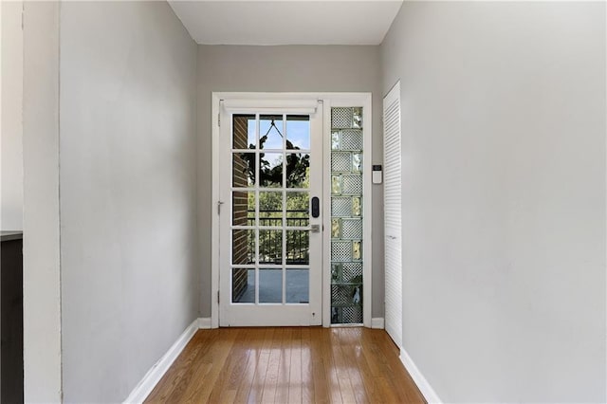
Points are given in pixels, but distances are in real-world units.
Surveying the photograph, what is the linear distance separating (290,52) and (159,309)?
92.7 inches

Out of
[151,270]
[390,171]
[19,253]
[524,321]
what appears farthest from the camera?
[390,171]

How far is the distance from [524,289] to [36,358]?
179 centimetres

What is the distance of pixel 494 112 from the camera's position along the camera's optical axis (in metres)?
1.24

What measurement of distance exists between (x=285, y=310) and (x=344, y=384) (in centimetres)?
107

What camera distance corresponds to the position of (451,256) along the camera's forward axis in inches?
62.7

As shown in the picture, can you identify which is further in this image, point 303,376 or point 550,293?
point 303,376

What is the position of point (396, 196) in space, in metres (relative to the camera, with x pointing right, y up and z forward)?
(0.72, 0.04, 2.54)

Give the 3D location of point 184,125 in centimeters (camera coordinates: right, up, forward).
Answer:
(-96, 62, 266)

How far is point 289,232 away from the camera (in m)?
3.03

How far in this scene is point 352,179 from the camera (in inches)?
119

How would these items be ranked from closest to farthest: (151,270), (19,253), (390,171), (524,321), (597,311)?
(597,311) → (524,321) → (19,253) → (151,270) → (390,171)

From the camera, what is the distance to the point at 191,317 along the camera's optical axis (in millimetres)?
2773

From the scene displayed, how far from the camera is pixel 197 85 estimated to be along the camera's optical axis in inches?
117

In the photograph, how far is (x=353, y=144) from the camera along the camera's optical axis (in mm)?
3016

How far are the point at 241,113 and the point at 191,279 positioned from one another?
5.02 ft

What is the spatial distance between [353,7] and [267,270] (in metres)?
2.25

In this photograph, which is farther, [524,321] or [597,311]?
[524,321]

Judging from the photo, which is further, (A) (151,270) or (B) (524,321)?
(A) (151,270)

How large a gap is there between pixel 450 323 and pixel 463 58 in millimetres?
1249

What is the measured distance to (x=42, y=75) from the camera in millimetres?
1250

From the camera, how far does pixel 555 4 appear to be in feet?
3.12

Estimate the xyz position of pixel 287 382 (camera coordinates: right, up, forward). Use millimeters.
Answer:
(-97, -1116, 2031)
